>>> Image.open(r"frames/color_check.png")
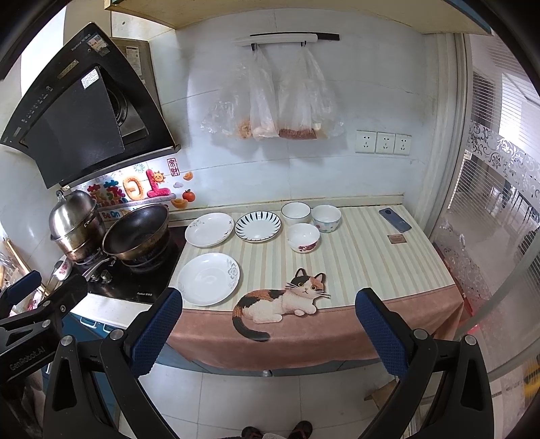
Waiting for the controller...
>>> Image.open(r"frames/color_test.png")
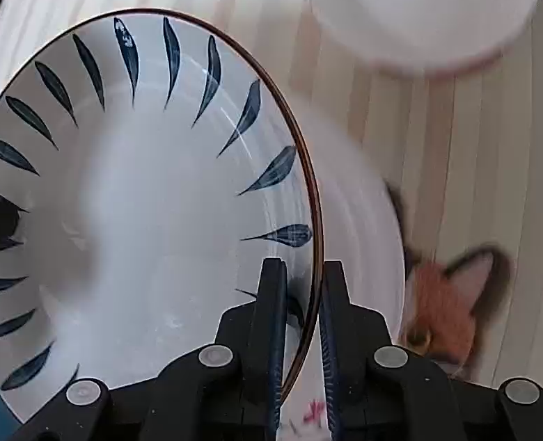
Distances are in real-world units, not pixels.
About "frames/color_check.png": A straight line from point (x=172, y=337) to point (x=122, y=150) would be 582 mm long.
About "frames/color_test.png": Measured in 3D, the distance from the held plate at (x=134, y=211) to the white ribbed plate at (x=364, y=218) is 98 mm.
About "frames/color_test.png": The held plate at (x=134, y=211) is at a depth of 169 mm.
